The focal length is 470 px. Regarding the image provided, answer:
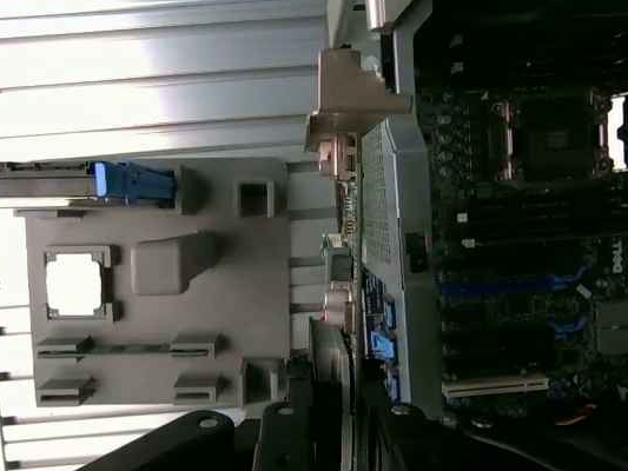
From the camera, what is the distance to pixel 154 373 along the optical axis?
389mm

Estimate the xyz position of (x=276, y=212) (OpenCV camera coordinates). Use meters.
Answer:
(-0.031, -0.019, 0.385)

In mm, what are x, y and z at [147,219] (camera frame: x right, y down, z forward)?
(-138, -13, 384)

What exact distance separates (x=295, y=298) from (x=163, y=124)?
18.4 centimetres

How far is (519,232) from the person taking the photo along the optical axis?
14.87 inches

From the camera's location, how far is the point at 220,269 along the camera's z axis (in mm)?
387

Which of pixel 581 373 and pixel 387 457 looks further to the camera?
pixel 581 373

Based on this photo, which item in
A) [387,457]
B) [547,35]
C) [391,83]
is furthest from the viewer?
[547,35]

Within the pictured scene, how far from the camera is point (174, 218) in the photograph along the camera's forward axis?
38.5 centimetres

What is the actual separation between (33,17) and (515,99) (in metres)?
0.399

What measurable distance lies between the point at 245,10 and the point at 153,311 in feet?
0.858

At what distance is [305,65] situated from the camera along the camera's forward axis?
38.5 centimetres

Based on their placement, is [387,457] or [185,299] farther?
[185,299]

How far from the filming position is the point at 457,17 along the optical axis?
0.350 m

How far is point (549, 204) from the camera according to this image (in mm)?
378

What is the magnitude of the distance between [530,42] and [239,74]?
23.4cm

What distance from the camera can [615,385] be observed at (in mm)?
391
